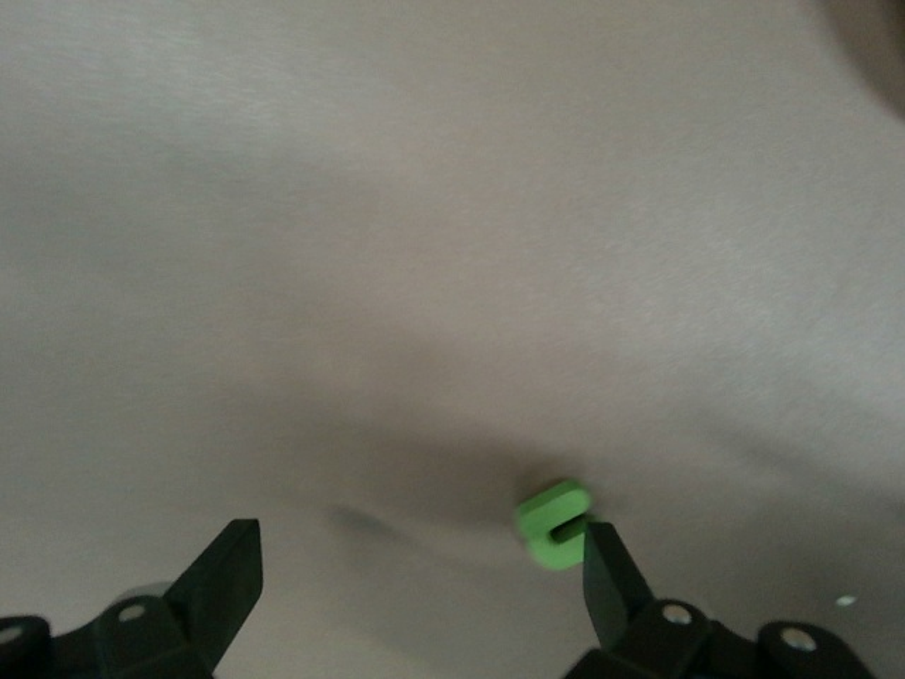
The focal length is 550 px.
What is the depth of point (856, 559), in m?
0.180
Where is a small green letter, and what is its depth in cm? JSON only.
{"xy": [550, 521], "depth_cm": 16.8}
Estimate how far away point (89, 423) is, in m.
0.173
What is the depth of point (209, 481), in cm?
17.6
